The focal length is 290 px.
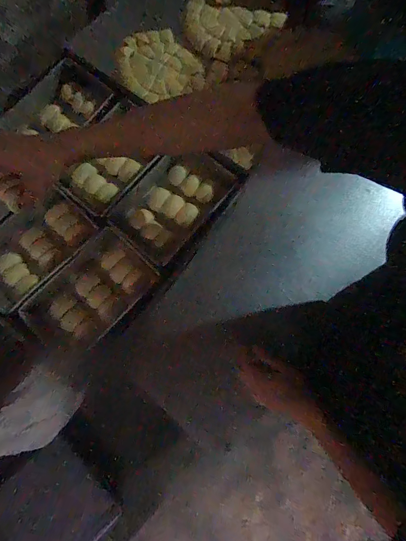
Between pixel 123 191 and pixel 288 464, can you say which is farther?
pixel 288 464

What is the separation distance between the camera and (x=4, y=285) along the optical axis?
1.585 ft

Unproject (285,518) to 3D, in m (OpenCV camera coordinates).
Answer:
(0.352, 1.062, 1.266)

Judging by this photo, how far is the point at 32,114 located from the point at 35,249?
26.0 centimetres

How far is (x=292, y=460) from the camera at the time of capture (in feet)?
4.402

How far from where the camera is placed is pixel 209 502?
1.307m

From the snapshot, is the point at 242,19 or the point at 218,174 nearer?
the point at 218,174

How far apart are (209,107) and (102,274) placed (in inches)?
16.55

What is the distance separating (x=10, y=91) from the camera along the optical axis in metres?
0.502

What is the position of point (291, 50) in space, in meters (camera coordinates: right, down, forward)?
(0.197, -0.490, 0.623)

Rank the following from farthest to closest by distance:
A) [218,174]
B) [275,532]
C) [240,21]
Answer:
[275,532]
[240,21]
[218,174]

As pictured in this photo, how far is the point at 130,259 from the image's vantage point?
1.684ft

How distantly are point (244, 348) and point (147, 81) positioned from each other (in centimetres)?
60.3

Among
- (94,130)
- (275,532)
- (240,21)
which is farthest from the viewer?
(275,532)

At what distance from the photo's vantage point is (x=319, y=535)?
124.7 cm

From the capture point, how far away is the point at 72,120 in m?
0.551

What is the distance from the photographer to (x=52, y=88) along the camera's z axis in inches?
20.46

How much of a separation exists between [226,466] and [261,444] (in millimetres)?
193

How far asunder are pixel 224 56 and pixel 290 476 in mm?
1596

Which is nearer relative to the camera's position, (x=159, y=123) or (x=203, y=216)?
(x=203, y=216)

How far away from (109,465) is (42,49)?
1.204 meters

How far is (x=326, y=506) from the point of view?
1.257 metres

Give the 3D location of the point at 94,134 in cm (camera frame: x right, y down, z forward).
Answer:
(-22.3, -28.0, 57.3)
